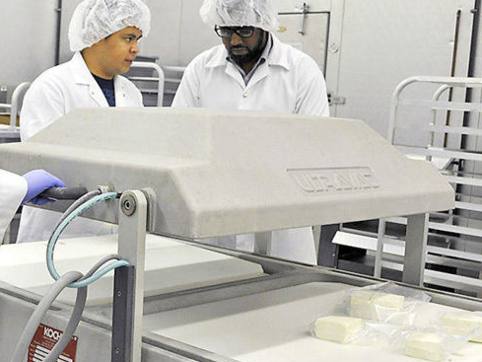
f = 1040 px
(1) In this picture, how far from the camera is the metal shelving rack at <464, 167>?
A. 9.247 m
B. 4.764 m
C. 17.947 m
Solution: B
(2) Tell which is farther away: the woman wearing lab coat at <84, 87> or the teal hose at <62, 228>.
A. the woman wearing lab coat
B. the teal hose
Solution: A
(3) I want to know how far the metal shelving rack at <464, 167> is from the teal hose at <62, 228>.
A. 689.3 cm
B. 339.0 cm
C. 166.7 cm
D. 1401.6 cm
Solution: B
